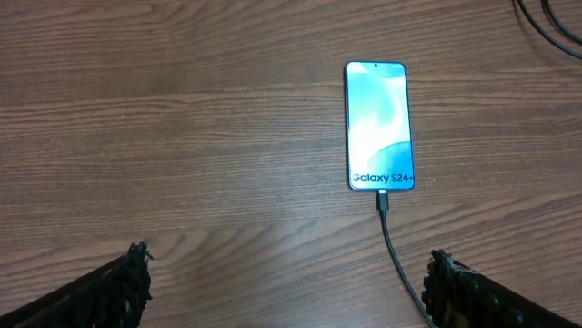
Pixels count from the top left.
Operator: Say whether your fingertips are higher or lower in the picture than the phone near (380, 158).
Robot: Lower
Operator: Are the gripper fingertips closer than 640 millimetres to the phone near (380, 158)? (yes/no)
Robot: Yes
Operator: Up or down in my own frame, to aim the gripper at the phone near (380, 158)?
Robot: Down
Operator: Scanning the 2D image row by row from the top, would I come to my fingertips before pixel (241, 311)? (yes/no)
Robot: Yes
